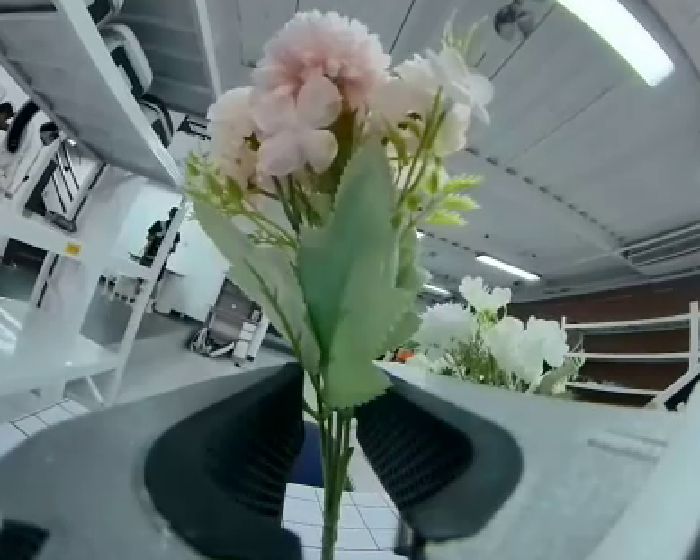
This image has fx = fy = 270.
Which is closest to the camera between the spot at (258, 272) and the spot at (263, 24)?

the spot at (258, 272)

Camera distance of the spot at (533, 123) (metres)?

1.78 m

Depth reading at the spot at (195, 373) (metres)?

3.17 m

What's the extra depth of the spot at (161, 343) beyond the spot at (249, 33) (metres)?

1.87 m

